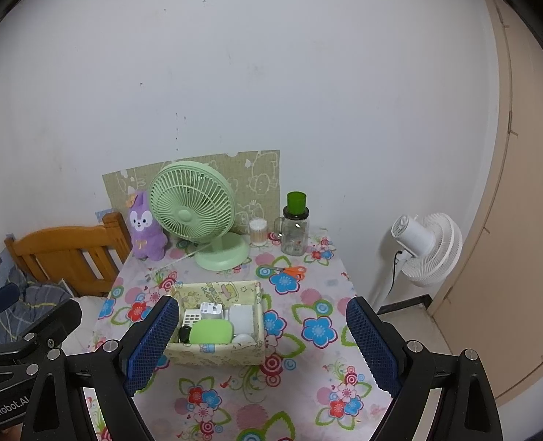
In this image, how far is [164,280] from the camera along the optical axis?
58.9cm

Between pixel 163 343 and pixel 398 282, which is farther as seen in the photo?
pixel 398 282

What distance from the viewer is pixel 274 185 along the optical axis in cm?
70.9

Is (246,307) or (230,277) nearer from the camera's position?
(246,307)

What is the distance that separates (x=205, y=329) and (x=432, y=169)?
3.169 ft

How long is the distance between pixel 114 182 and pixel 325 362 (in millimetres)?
801

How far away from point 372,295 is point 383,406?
2.887ft

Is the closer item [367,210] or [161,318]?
[161,318]

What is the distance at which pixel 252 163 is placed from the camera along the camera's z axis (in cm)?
66.5

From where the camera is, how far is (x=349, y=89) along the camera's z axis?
1.865ft

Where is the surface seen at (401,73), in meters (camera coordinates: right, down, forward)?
(0.432, -0.495, 0.533)

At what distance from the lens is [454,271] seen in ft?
3.214

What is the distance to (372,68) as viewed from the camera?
53.1cm

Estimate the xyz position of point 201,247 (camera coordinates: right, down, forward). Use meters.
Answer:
(-0.222, 0.084, 0.691)

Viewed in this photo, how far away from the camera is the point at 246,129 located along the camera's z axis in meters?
0.609

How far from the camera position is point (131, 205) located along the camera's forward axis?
62.4cm

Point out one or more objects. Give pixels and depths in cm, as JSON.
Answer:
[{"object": "green oval case", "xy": [212, 331], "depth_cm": 39.7}, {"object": "pale yellow patterned box", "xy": [256, 298], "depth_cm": 42.4}, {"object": "white charger", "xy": [211, 310], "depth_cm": 43.2}, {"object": "green fan", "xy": [194, 210], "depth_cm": 47.0}, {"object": "white floor fan", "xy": [425, 250], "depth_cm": 66.3}, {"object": "flowered tablecloth", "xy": [300, 389], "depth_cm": 33.5}]

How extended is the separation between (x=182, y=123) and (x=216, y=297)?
48.2 centimetres
